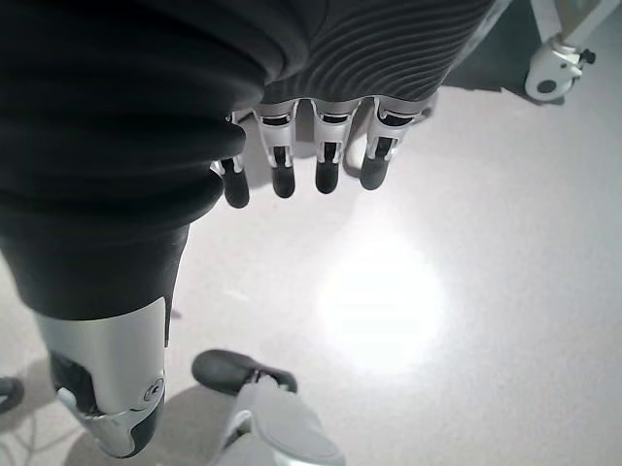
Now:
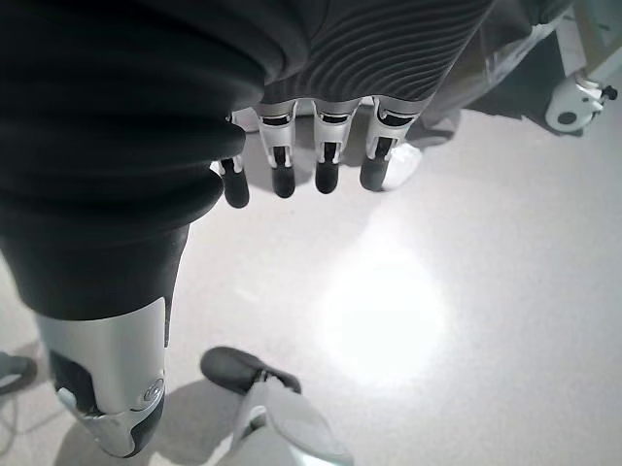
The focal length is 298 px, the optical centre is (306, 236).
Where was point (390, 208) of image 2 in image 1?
[378, 194]
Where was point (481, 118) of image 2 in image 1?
[460, 93]
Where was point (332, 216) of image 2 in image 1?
[316, 206]
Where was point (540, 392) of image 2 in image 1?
[540, 366]
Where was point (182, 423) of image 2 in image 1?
[178, 431]
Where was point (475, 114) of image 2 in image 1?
[454, 89]
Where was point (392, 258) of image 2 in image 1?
[380, 244]
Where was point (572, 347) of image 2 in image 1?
[569, 318]
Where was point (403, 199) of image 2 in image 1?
[387, 183]
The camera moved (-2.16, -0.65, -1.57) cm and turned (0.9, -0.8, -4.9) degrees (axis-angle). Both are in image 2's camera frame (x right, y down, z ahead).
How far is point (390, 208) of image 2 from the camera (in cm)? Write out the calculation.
In image 1: (378, 194)
Lens distortion: small
Without the rotation = (378, 194) rotated by (-0.9, 0.8, 4.9) degrees = (385, 205)
Disparity in x = 385 - 390 = -5 px, too small to triangulate
Depth ~ 63.9 cm
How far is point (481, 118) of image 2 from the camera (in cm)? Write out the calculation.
In image 1: (460, 93)
Lens distortion: small
Without the rotation = (460, 93) rotated by (-0.9, 0.8, 4.9) degrees = (476, 111)
Disparity in y = 111 - 118 = -7 px, too small to triangulate
Depth ~ 69.3 cm
